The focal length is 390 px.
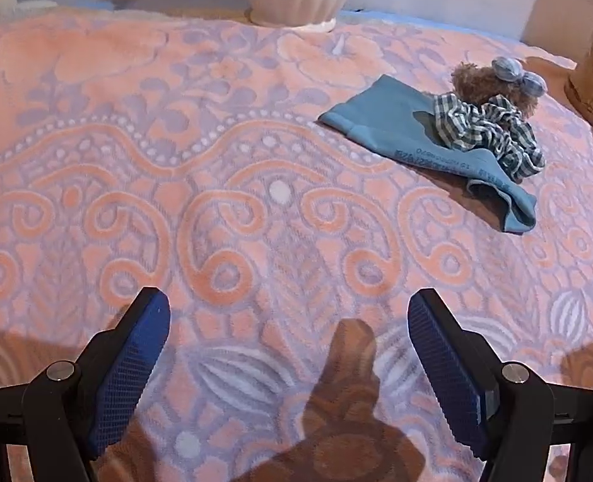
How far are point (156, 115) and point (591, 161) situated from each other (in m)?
0.310

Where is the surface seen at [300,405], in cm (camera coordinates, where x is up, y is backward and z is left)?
(-5.5, -12.1, -0.2)

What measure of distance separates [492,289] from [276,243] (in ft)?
0.320

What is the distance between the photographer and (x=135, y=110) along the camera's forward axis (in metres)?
0.193

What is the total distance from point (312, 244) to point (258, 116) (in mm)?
87

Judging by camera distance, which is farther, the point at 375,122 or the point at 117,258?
the point at 375,122

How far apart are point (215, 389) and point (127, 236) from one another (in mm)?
71

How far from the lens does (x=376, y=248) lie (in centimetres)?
16.3

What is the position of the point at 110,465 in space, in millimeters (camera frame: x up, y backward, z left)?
(-73, -98, 57)

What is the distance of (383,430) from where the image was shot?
0.388 feet

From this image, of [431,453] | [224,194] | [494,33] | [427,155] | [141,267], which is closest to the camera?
[431,453]

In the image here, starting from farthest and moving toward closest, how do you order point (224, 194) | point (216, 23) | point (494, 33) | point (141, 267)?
point (494, 33) > point (216, 23) > point (224, 194) > point (141, 267)

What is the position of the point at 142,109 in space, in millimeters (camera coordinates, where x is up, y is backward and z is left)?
(71, -195, 86)

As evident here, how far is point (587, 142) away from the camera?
0.810ft

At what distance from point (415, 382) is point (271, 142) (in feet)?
0.435

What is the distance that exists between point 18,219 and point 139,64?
0.135m

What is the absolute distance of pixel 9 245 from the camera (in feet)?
0.433

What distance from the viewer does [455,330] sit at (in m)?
0.094

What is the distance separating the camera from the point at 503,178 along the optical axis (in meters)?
0.179

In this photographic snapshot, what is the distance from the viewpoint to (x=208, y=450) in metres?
0.108

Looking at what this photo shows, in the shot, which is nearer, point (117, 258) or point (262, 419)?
point (262, 419)

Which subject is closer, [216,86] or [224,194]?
[224,194]

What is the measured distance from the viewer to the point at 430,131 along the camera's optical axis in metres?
0.212
